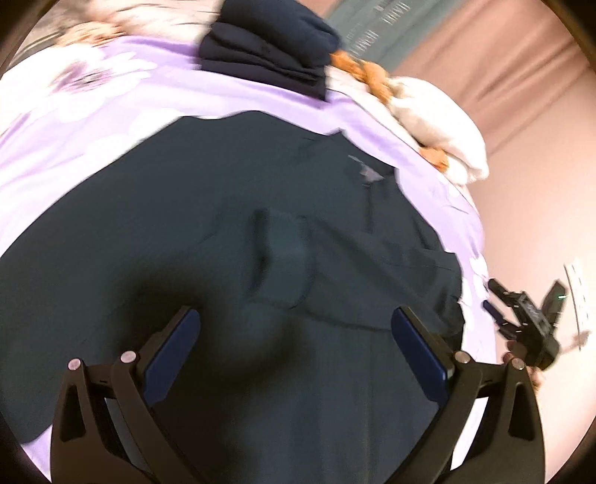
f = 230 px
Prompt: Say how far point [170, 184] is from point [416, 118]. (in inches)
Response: 27.2 in

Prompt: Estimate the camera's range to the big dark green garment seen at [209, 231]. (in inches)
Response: 7.3 in

